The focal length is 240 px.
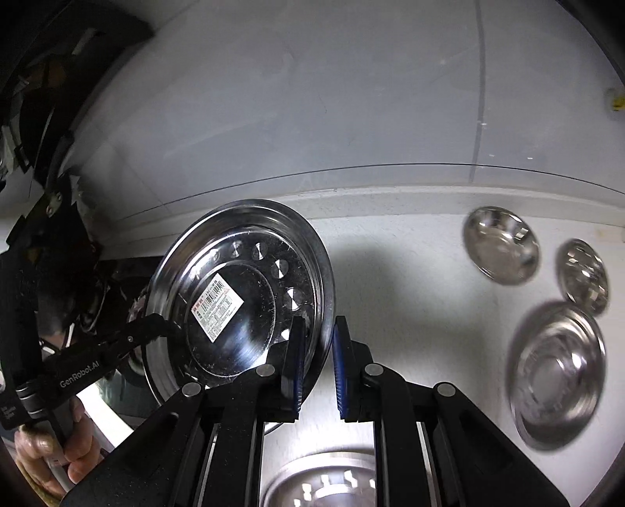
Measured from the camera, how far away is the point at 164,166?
0.375 meters

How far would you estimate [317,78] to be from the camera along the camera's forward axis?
217mm

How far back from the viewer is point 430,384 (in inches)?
8.50

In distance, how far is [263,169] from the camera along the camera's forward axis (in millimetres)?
363

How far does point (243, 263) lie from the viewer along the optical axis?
0.179m

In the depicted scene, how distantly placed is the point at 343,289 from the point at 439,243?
145mm

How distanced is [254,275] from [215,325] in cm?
5.0

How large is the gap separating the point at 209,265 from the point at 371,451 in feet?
0.833

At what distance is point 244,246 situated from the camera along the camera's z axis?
184mm

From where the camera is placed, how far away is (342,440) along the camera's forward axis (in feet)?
0.685

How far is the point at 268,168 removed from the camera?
1.184 feet

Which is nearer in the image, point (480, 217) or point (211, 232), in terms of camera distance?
point (211, 232)

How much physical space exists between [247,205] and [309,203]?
217 millimetres

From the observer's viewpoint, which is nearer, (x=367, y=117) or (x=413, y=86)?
(x=413, y=86)

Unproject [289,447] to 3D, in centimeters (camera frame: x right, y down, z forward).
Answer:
(-2.9, 21.7, 21.9)

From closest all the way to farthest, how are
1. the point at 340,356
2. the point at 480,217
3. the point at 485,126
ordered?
the point at 340,356, the point at 485,126, the point at 480,217

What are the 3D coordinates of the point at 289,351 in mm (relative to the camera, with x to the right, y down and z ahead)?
(-10, 35, 89)
